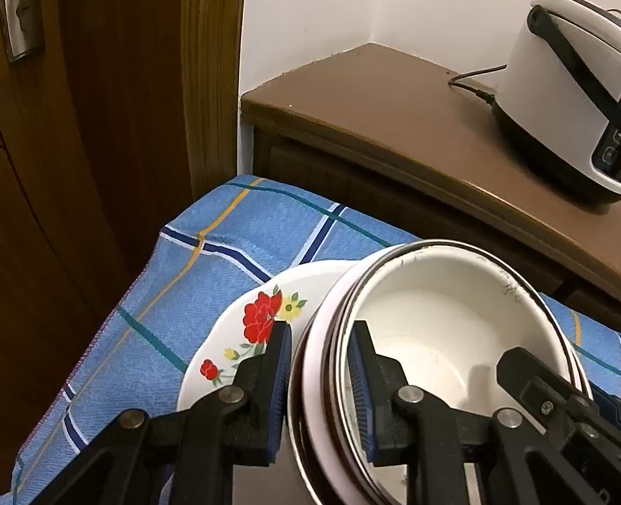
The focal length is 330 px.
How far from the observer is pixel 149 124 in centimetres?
25.6

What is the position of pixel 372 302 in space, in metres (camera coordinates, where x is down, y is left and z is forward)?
(0.019, -0.024, 0.124)

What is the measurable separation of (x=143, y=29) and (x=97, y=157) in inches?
8.52

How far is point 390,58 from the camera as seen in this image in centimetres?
46.6

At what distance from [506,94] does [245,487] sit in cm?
40.5

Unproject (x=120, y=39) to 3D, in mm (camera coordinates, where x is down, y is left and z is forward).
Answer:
(-178, 162, 202)

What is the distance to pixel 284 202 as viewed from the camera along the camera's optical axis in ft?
0.854

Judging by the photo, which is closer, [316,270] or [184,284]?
[316,270]

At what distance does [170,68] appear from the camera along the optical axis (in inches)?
7.98

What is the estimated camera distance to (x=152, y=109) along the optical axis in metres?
0.241

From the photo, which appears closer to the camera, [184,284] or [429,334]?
[429,334]

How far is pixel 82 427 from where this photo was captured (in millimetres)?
131

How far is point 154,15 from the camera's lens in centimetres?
17.5

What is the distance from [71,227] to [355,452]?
1.548 feet

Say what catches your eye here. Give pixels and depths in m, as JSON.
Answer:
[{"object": "blue checked cloth", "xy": [206, 284], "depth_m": 0.200}]

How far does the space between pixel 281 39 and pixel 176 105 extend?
0.476ft

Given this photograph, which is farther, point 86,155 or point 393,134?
point 86,155

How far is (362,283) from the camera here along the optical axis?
0.333ft
